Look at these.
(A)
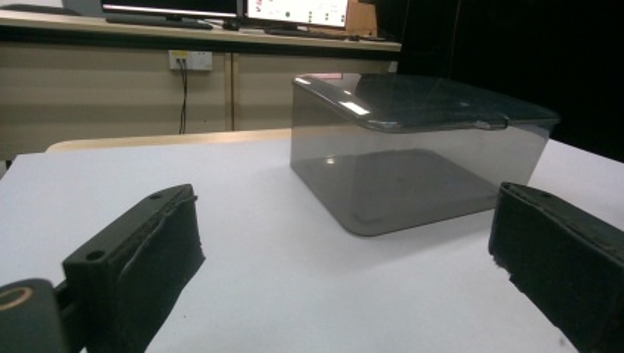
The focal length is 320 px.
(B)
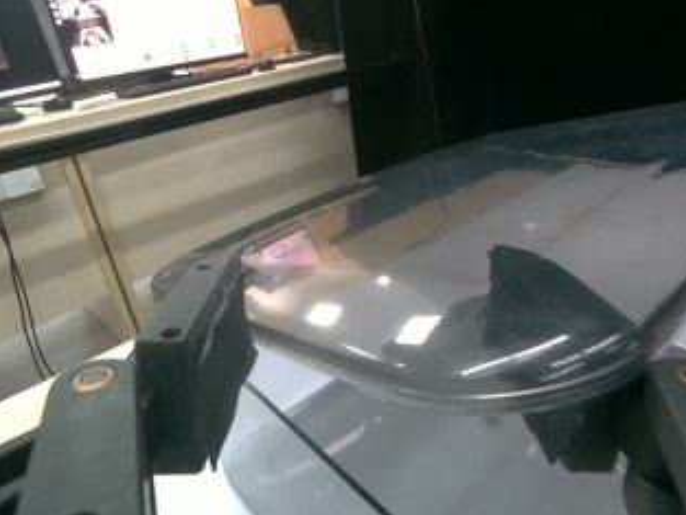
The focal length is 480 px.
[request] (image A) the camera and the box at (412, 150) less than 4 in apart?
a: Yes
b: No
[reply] b
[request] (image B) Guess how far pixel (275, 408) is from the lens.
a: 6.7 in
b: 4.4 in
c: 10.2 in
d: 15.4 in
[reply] c
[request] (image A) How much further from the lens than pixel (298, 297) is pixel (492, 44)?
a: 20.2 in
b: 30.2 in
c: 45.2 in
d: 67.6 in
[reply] c
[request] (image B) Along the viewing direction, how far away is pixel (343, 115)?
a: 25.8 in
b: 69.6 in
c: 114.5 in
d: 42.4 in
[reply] b
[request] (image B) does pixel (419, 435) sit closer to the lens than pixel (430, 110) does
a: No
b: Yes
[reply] b
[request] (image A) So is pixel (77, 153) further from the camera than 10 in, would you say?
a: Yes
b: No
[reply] a
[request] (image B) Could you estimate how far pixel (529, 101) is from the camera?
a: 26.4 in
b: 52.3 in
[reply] b
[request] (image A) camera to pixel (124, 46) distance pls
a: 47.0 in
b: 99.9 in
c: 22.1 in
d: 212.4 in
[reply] a
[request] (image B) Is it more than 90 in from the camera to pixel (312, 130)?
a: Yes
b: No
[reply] b
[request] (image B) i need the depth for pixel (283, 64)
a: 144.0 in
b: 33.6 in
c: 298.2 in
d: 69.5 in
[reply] d
